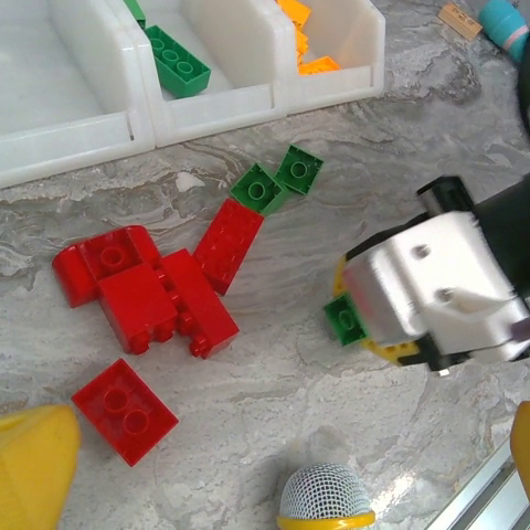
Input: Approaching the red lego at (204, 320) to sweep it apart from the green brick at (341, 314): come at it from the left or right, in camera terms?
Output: right
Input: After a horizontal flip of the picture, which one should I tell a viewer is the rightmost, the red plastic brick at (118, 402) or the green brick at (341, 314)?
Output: the red plastic brick
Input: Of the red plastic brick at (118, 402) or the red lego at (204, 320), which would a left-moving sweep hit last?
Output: the red plastic brick
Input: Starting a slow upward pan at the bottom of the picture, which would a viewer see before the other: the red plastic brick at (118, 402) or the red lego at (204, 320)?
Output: the red plastic brick
